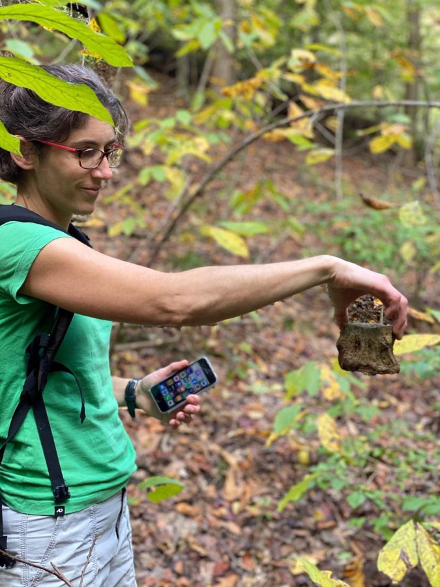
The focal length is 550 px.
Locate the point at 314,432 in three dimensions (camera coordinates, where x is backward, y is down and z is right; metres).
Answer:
(-4.36, 1.10, 0.75)

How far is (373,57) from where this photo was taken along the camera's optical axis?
11.4 m

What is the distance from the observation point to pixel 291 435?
4234 mm

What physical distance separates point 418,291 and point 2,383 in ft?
18.0

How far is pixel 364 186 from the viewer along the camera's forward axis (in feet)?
38.0

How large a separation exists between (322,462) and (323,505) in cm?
30

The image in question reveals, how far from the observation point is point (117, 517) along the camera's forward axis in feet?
5.47

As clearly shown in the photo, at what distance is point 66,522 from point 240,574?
1.94 m

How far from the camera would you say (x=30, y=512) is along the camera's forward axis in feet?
4.68

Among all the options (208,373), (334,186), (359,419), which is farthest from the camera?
(334,186)

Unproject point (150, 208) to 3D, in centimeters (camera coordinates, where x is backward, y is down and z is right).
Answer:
(-712, -110, -90)

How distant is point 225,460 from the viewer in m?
3.95

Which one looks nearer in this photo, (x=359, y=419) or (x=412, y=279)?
(x=359, y=419)

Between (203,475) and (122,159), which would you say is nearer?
(203,475)

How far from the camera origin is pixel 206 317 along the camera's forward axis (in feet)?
3.98

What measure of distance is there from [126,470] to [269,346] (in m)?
4.06

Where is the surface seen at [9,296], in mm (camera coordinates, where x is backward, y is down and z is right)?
(-1302, 7, -497)

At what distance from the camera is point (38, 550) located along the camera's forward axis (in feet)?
4.72

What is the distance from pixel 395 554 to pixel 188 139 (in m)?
3.24

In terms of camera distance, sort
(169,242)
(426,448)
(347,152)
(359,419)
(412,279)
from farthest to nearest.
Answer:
(347,152) → (412,279) → (169,242) → (359,419) → (426,448)

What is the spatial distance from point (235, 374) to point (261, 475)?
4.14ft

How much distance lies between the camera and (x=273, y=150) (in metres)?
12.1
